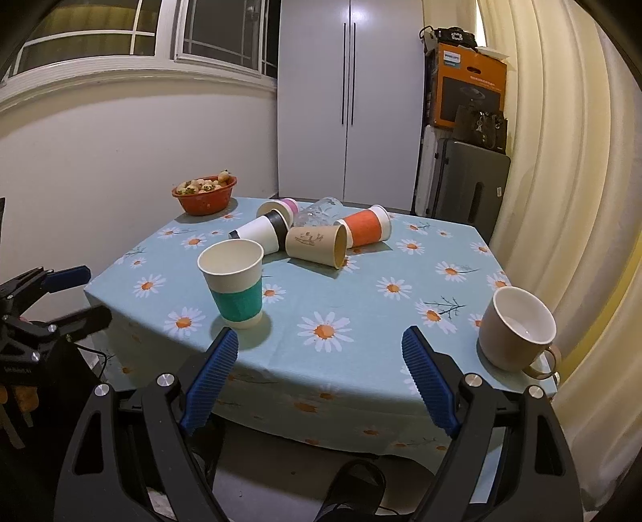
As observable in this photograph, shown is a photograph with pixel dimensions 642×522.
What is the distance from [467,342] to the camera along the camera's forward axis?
0.263 meters

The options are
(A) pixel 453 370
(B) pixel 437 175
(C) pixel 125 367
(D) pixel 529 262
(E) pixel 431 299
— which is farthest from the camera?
(B) pixel 437 175

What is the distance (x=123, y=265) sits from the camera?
393mm

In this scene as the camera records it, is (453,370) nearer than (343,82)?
Yes

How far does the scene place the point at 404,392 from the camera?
0.217 meters

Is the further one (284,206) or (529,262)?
(529,262)

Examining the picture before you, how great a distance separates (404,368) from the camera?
240mm

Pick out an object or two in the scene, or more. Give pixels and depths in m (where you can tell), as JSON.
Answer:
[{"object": "daisy tablecloth", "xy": [381, 289], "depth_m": 0.356}, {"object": "brown kraft cup", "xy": [317, 241], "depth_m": 0.372}, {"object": "teal sleeve", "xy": [238, 303], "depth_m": 0.259}, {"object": "clear glass", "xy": [321, 211]}, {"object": "beige mug", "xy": [518, 327]}, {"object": "orange cup", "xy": [367, 225], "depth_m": 0.427}]

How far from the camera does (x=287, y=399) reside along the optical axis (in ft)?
0.853

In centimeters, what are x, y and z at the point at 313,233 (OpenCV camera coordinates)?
(-0.7, -5.3, 38.0)

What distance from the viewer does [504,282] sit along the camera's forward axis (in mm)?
365

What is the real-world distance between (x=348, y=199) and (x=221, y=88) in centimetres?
116.7

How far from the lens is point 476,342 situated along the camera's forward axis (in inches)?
10.30

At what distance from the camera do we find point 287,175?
1.764 meters

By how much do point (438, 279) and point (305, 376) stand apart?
27.2 centimetres

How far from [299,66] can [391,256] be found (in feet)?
5.344

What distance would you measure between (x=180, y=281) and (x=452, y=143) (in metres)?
1.246

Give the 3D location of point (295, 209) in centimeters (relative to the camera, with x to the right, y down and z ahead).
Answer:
(-4.6, -12.2, 50.6)
